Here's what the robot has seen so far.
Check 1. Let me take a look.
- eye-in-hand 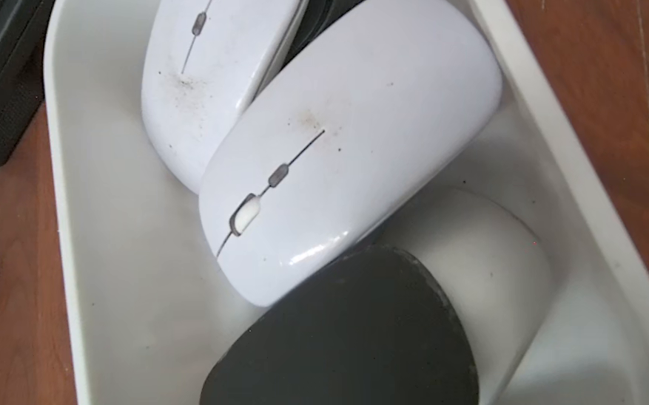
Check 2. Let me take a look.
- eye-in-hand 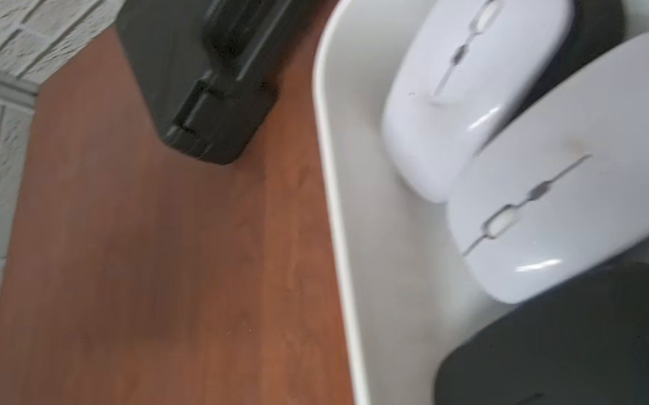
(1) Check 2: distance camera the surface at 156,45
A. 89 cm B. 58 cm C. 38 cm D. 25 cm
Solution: C.
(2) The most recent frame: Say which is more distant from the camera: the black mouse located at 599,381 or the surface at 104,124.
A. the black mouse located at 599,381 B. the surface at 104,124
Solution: B.
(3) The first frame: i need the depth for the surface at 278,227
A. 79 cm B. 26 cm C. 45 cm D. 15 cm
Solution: D.
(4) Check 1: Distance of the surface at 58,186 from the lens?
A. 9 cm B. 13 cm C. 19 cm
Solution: C.
